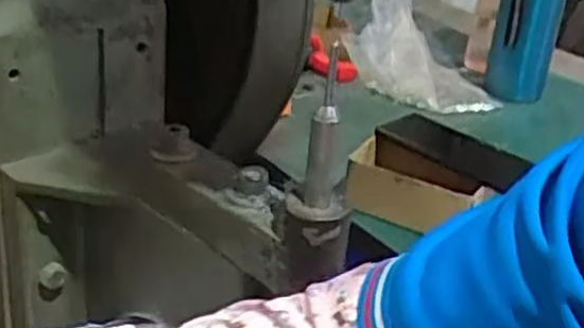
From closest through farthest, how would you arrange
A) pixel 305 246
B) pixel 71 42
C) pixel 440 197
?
pixel 305 246 < pixel 71 42 < pixel 440 197

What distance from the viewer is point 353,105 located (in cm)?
119.0

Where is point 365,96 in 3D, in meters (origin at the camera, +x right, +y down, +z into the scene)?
(0.110, -0.102, 1.194)

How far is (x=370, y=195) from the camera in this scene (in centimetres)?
77.9

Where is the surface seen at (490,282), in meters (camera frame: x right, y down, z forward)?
(0.065, 0.039, 0.268)

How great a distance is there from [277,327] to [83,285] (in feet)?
1.057

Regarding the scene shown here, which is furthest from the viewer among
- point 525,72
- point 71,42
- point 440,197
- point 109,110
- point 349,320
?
point 525,72

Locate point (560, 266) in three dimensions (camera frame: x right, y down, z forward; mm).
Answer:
(81, 31, 247)

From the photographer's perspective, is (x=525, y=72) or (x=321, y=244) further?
(x=525, y=72)

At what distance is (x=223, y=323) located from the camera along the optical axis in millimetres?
338

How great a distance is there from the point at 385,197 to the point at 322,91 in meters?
0.467

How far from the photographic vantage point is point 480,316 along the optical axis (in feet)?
0.890

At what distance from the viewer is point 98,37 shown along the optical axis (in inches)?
22.75

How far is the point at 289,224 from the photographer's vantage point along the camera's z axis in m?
0.438

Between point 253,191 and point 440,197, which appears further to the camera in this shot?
point 440,197

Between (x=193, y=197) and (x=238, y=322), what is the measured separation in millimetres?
172

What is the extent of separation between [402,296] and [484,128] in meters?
0.810

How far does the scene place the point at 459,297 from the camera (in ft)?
0.904

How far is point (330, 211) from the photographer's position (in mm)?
432

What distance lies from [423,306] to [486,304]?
0.081 feet

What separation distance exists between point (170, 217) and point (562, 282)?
320 mm

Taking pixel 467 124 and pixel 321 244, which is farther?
pixel 467 124

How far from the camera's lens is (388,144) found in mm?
813
